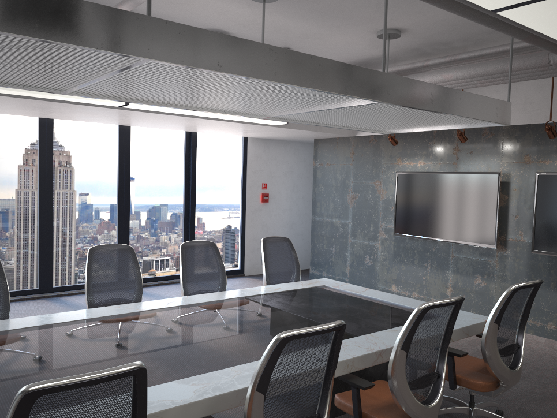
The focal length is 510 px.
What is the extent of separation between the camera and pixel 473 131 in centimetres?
676

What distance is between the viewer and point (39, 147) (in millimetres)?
7229

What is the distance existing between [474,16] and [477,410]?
105 inches

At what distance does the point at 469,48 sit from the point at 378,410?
14.9 ft

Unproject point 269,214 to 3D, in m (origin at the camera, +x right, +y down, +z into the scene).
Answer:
(-0.18, 0.11, 9.75)

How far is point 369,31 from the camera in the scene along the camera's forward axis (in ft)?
17.6

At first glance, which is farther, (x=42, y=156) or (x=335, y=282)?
(x=42, y=156)

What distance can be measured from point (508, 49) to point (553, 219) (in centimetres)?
206

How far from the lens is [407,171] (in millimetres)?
7598

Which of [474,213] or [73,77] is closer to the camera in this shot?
[73,77]

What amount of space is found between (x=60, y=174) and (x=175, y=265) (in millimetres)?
2388

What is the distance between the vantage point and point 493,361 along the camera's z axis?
334 centimetres

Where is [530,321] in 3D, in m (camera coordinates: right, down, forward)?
(3.05, 1.36, 6.20)

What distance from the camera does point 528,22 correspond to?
7.02ft

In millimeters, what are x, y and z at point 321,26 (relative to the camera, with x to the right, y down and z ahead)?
(441, -1861, 5223)

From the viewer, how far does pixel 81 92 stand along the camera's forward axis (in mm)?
3435

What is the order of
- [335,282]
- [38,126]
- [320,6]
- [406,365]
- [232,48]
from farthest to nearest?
[38,126], [335,282], [320,6], [406,365], [232,48]

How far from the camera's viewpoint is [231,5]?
184 inches

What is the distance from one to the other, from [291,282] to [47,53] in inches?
145

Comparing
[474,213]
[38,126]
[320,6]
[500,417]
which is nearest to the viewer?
[500,417]

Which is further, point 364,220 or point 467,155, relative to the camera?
point 364,220

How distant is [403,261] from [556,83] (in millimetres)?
3137

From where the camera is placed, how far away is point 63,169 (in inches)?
294
